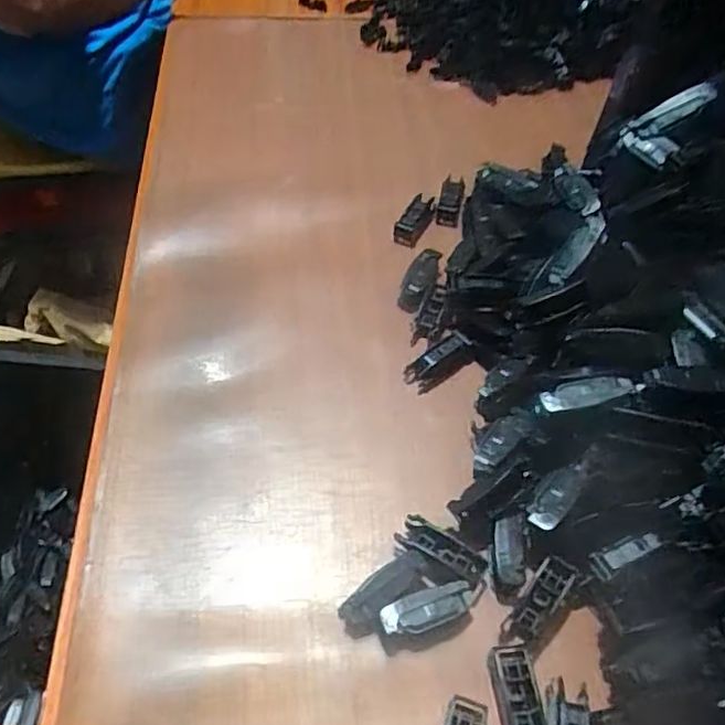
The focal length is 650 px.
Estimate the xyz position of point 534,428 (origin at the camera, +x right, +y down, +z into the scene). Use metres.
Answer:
(0.094, 0.036, 0.358)

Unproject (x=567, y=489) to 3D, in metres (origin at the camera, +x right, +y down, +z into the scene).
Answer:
(0.108, 0.067, 0.345)

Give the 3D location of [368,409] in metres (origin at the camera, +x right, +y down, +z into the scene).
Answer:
(0.003, 0.030, 0.414)

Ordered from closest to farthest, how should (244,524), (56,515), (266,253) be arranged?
(244,524) → (266,253) → (56,515)

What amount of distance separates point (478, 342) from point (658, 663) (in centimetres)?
21.2

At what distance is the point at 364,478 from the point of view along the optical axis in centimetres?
37.9

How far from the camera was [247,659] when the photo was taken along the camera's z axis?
309 millimetres

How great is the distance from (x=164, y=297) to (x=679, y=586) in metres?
0.362

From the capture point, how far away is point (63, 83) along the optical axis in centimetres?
76.8

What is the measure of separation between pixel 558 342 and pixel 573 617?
0.163 metres

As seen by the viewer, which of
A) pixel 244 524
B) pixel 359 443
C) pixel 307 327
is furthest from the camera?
pixel 307 327

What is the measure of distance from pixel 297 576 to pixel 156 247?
27.8 centimetres

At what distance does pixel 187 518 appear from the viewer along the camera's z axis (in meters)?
0.356

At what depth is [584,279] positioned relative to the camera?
0.416 m

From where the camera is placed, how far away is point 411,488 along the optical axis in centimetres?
37.6

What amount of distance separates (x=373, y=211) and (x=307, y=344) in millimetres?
160

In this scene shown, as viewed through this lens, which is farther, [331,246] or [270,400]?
[331,246]

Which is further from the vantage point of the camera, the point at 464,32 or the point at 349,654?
the point at 464,32

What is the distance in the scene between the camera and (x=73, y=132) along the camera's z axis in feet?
2.849

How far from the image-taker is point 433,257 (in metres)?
0.489

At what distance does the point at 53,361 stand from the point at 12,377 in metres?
0.057

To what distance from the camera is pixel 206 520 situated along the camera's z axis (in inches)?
14.03

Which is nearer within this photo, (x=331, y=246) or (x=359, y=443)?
(x=359, y=443)
